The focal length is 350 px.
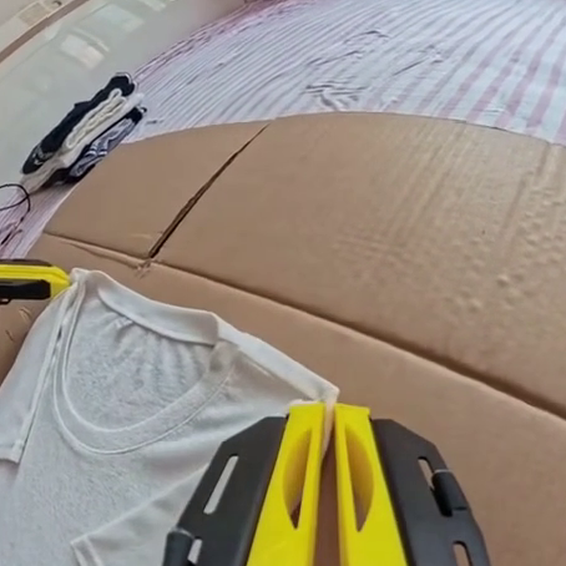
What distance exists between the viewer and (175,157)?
604 mm

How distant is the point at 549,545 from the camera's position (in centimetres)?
11.6

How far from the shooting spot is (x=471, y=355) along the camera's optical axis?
0.205m

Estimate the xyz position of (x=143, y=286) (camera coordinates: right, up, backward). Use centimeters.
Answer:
(-16.0, 0.4, -40.2)

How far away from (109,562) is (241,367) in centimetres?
19.9

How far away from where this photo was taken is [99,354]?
360mm

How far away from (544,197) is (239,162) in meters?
0.364

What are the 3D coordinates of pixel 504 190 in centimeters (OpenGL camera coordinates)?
(19.2, 9.8, -28.4)

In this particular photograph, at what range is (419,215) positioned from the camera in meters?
0.299

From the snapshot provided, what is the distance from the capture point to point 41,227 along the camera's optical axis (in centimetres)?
83.8

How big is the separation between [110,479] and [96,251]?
1.238ft

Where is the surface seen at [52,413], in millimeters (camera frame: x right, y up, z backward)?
(-271, -125, -342)

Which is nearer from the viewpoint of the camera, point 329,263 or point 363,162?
point 329,263

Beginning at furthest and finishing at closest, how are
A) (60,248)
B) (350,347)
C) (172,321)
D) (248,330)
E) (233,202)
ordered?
(60,248) > (233,202) > (172,321) > (248,330) > (350,347)

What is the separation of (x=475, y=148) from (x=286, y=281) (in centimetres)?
24.0

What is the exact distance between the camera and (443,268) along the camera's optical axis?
0.839ft

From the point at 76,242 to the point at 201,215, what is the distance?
12.55 inches

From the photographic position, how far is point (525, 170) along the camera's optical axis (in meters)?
0.292

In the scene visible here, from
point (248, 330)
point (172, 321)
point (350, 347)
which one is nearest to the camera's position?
point (350, 347)

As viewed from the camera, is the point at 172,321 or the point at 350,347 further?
the point at 172,321

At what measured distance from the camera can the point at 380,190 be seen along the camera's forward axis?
0.337m

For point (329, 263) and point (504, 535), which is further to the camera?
point (329, 263)

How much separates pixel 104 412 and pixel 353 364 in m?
0.244
